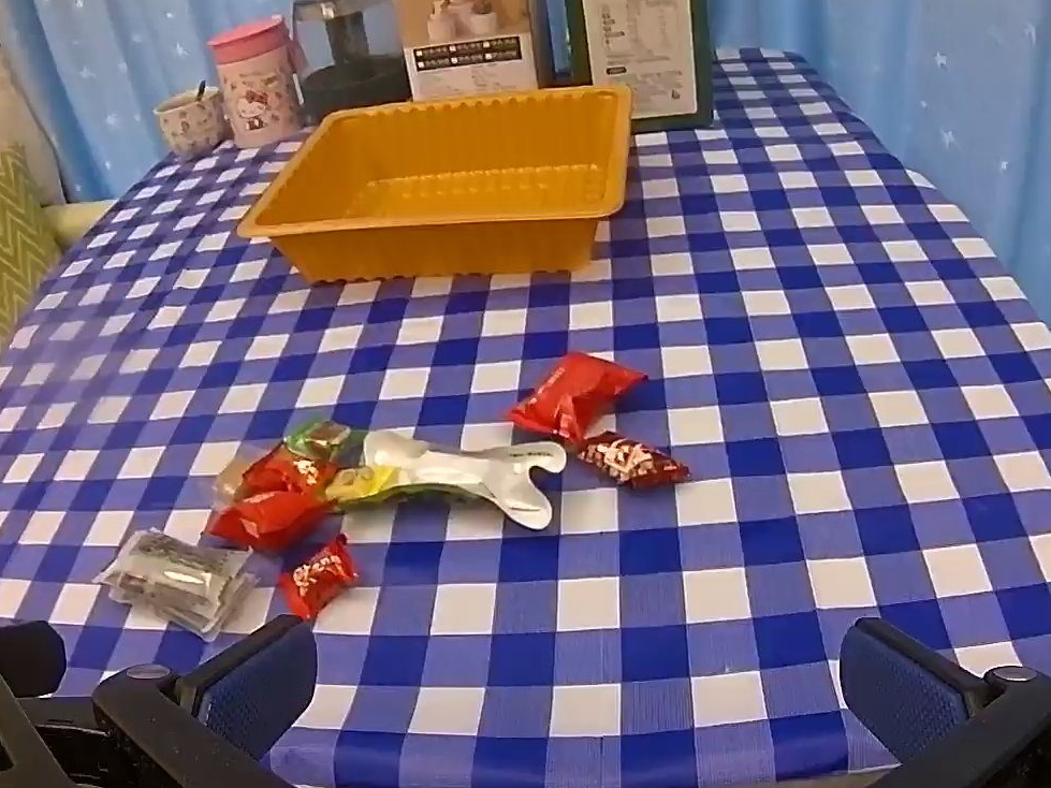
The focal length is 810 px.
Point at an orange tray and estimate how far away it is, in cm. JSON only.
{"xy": [476, 185], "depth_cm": 64.6}
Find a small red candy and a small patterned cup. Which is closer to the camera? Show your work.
Small red candy: pixel (583, 383), depth ~ 41.3 cm
Small patterned cup: pixel (195, 127), depth ~ 82.3 cm
Depths: 41.3 < 82.3
Answer: small red candy
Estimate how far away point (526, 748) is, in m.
0.287
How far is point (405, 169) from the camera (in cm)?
66.7
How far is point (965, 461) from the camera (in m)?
0.374
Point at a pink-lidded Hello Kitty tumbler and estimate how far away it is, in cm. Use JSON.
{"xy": [256, 54], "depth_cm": 76.7}
